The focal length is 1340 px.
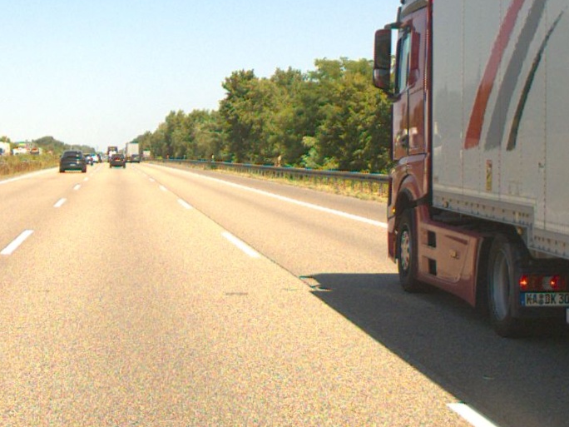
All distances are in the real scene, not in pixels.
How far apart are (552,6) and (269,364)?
334 cm

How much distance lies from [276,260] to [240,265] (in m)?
0.98

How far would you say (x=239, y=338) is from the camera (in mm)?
10976

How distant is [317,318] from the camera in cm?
1232

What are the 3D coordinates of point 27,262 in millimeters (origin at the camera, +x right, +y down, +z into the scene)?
(-3398, 624, 17601)

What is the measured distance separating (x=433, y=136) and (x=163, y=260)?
5.25 meters

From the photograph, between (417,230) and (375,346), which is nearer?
(375,346)

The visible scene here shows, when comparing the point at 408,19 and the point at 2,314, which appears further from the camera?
the point at 408,19

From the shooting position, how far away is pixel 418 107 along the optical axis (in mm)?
15388

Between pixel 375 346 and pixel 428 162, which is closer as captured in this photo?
pixel 375 346

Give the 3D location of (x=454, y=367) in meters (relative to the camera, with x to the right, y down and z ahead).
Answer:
(1.18, 1.02, 9.63)

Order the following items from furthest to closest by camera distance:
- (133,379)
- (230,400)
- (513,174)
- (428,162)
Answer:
(428,162) > (513,174) > (133,379) > (230,400)

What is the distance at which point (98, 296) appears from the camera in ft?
44.7

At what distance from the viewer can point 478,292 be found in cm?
1263

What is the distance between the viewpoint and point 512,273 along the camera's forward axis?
11.5 metres

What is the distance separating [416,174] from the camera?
15.4 metres

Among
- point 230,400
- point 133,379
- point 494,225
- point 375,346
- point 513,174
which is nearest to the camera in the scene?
point 230,400

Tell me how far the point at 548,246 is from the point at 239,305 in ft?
11.7

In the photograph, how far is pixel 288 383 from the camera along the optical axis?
8845 mm

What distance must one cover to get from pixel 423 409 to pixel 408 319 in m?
4.34

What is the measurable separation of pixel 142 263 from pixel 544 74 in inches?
331

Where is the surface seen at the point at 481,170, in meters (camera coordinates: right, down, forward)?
(1.75, -0.37, 12.29)

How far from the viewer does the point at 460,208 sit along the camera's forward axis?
530 inches
